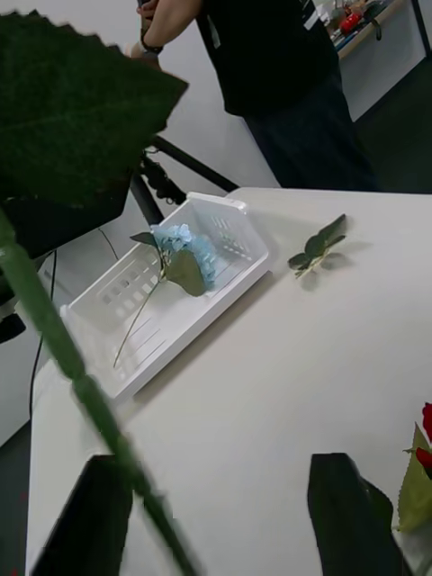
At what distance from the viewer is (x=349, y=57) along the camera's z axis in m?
2.427

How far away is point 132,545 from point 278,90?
107.6 centimetres

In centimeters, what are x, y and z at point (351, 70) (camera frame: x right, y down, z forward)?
(98.9, -154.7, 247.5)

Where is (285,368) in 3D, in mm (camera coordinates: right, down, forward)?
(89, 95, 422)

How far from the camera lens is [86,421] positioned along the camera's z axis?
59.2 cm

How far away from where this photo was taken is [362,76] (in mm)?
2526

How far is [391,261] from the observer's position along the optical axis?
444mm

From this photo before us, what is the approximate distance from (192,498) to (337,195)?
52.9 cm

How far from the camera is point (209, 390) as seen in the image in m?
0.473

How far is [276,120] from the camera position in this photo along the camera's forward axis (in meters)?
1.061

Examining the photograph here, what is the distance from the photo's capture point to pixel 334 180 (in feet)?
3.740

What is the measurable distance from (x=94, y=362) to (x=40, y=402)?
26.8cm

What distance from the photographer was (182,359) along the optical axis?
0.555 m

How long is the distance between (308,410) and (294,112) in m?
0.929

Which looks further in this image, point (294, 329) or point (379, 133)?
point (379, 133)

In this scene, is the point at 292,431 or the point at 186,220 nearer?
the point at 292,431

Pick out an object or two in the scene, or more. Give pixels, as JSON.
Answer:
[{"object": "long green stem", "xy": [81, 378]}]

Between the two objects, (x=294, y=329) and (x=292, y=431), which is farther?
(x=294, y=329)
